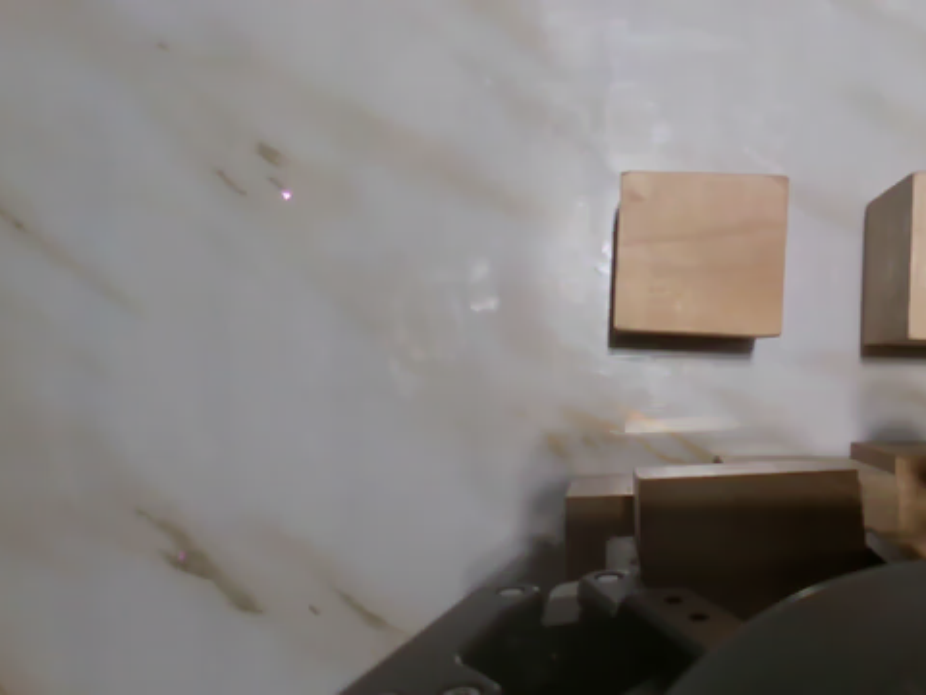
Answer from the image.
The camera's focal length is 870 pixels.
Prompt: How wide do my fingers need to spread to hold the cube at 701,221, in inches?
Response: 1.9 inches.

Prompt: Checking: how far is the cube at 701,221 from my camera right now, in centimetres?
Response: 25.0 centimetres.

